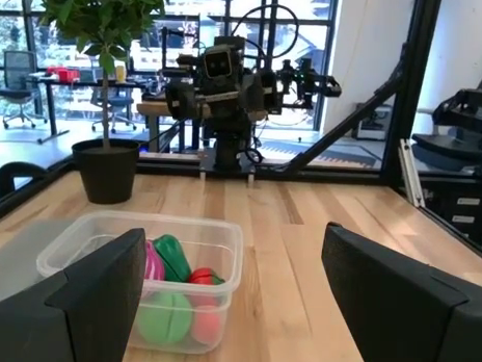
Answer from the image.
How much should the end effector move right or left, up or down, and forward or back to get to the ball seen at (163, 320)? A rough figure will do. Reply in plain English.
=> My fingers reach the ball seen at (163, 320) once I move 4 centimetres left, 15 centimetres down and 12 centimetres forward.
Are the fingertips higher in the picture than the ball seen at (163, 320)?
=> Yes.
